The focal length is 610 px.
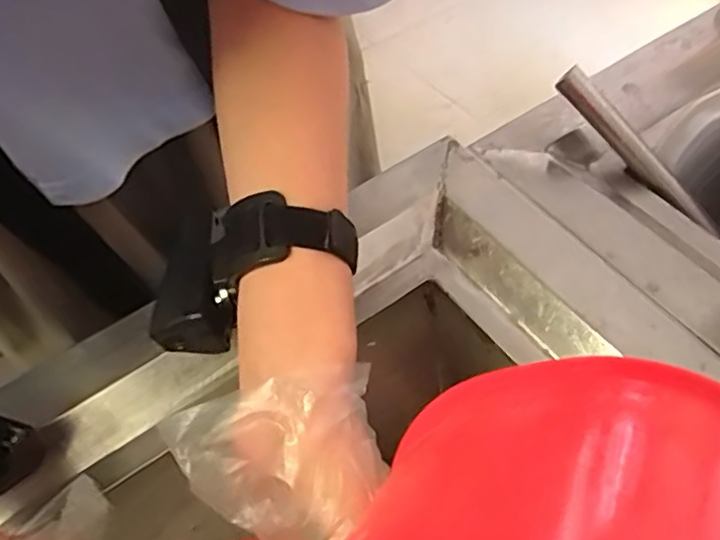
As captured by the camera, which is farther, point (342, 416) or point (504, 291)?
point (504, 291)

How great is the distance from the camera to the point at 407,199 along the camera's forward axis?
0.414m

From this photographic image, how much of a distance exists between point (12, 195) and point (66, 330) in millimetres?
142

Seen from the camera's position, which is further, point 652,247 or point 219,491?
point 652,247

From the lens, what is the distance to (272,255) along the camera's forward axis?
0.278 metres

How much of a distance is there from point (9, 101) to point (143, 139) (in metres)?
0.069

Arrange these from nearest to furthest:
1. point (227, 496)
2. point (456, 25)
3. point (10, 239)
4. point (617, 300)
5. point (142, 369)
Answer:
1. point (227, 496)
2. point (617, 300)
3. point (142, 369)
4. point (10, 239)
5. point (456, 25)

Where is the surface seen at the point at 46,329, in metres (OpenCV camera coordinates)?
(-0.235, 0.048, 0.527)

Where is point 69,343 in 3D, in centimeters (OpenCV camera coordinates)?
(-22.2, 6.0, 53.5)

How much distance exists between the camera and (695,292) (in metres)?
0.340

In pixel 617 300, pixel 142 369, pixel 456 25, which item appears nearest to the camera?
pixel 617 300

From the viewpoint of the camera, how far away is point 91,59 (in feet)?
1.257

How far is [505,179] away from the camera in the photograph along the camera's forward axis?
0.417m

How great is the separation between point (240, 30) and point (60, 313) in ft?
0.979

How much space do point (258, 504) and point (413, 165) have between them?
26.3 cm

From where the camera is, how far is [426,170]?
1.401ft

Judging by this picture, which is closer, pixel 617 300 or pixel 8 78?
pixel 617 300

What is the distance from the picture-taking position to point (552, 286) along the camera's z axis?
35.9cm

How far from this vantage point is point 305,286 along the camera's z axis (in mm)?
270

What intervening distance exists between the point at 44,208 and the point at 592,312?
351 millimetres

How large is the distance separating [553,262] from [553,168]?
0.093 meters

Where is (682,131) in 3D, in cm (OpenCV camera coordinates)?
(24.0, -10.3, 41.7)

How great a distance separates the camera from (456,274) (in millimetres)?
392
